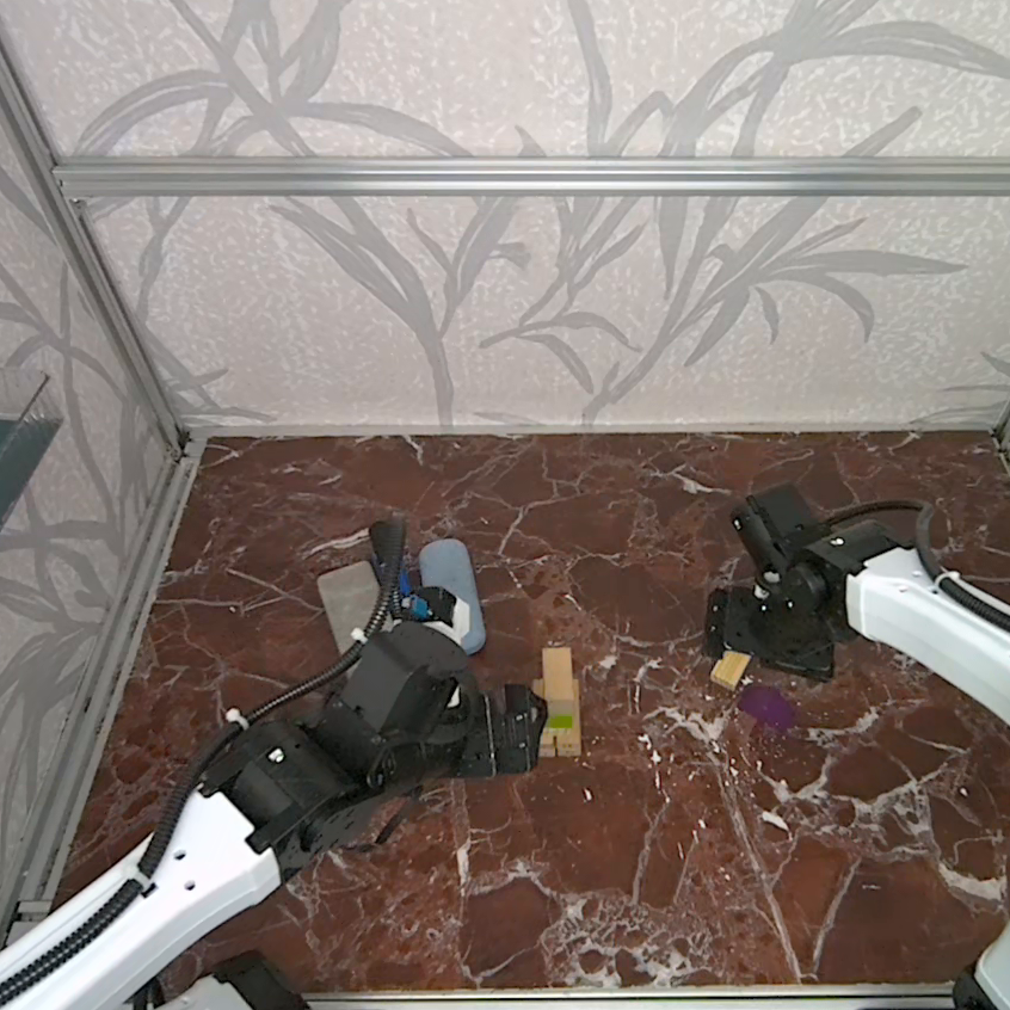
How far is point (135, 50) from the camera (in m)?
0.881
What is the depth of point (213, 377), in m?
1.205
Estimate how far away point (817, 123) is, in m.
0.949
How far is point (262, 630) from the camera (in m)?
1.039
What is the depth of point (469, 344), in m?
1.177
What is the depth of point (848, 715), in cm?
96.6
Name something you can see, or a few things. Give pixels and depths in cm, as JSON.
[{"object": "purple block", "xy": [769, 704], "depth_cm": 95.5}]
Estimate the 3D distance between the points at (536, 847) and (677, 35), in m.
0.823
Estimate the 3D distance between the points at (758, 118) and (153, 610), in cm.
89.4
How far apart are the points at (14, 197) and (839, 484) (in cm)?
103.7
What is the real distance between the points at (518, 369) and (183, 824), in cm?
81.4
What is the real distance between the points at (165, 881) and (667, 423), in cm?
94.0
